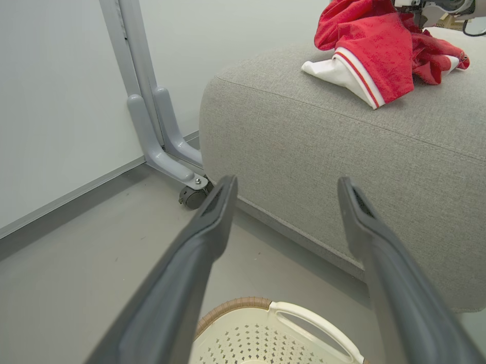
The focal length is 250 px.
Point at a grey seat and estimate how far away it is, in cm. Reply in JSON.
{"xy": [388, 172], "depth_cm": 30.7}
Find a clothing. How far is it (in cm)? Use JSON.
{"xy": [372, 61], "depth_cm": 30.7}
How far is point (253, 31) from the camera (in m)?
0.842
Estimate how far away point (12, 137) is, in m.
0.422
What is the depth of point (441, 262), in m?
0.311
